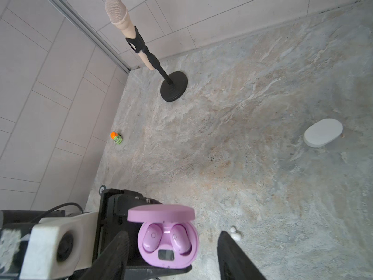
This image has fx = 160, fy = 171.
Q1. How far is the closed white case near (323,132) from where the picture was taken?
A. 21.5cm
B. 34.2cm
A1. B

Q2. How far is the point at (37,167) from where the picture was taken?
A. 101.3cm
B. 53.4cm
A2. B

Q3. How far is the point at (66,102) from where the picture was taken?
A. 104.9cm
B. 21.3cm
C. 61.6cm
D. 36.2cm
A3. C

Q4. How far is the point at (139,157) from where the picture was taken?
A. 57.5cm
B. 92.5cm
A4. A

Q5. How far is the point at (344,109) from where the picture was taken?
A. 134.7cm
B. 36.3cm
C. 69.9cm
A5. B

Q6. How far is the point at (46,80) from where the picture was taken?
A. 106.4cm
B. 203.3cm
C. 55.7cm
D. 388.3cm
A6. C

